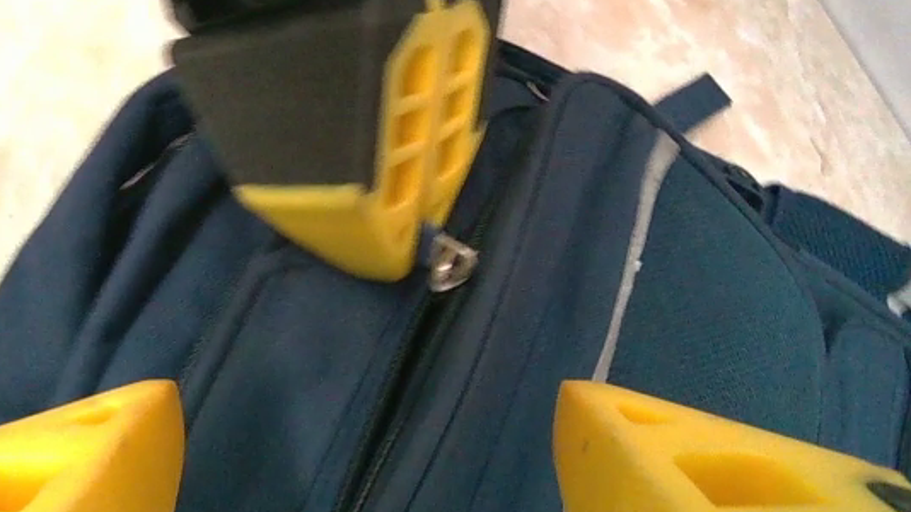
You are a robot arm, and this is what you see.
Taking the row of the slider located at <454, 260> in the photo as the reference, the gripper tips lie below it.
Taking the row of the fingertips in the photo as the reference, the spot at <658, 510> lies below it.
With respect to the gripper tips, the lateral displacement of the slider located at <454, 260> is 0.020 m right.
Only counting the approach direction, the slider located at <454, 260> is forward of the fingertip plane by 0.064 m.
